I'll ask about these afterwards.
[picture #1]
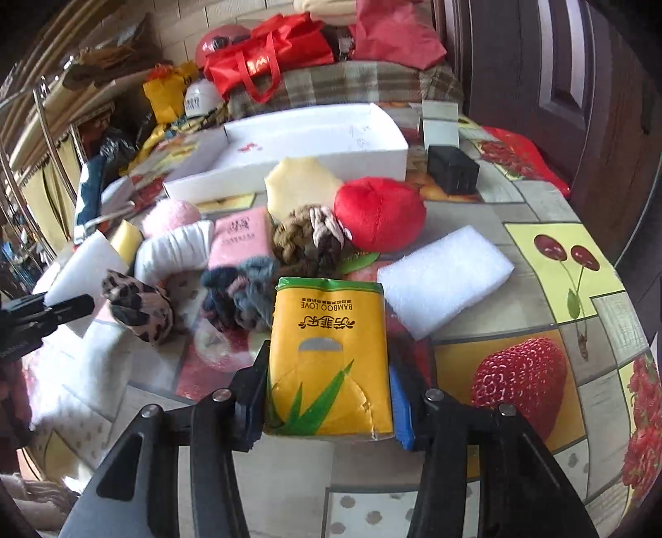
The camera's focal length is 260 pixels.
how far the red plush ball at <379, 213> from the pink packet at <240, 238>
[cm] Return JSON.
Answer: {"estimate_cm": 10.4}
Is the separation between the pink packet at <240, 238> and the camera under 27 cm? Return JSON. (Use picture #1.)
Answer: {"estimate": true}
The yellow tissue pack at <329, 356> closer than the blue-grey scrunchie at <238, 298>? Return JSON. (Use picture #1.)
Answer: {"estimate": true}
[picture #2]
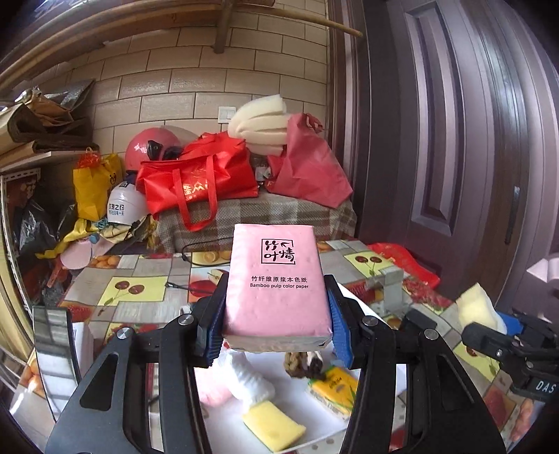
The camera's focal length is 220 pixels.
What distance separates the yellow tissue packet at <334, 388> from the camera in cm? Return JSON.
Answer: {"estimate_cm": 19.7}
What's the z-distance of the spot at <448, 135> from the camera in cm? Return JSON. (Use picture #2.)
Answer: {"estimate_cm": 53.3}
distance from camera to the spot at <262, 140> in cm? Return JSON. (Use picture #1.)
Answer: {"estimate_cm": 40.3}
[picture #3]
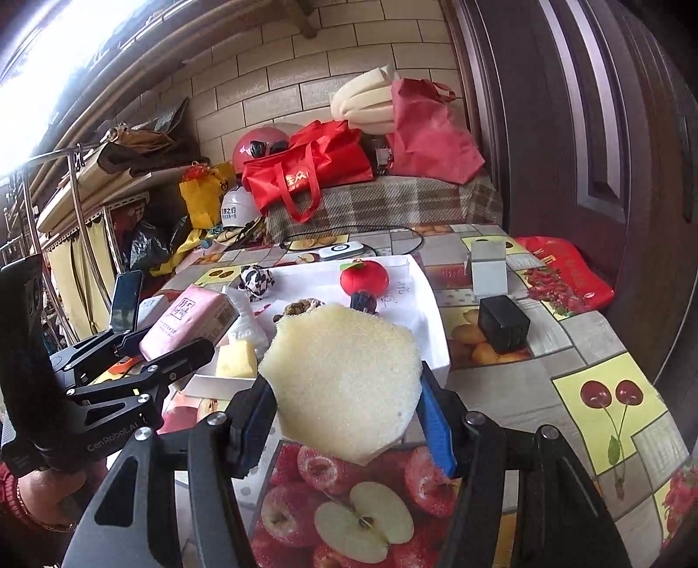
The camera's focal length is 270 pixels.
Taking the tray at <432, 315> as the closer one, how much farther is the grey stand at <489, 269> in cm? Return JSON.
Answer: {"estimate_cm": 6.6}
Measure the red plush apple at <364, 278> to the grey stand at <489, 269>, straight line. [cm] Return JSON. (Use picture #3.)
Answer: {"estimate_cm": 18.3}
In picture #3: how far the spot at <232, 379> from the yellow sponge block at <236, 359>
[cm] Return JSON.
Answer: {"estimate_cm": 4.1}
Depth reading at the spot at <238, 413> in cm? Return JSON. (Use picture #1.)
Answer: {"estimate_cm": 7.0}
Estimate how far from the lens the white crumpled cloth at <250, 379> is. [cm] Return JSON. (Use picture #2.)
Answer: {"estimate_cm": 18.7}
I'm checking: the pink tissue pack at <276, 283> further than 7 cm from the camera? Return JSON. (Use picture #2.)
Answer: {"estimate": true}
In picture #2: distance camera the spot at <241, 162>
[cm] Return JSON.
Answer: {"estimate_cm": 69.1}
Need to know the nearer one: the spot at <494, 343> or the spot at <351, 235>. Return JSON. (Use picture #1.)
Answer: {"estimate": "spot at <494, 343>"}
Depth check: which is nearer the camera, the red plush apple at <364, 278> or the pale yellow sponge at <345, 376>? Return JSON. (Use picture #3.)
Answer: {"estimate": "pale yellow sponge"}
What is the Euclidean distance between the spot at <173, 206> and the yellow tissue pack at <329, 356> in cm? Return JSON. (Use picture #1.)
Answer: {"estimate_cm": 21.9}
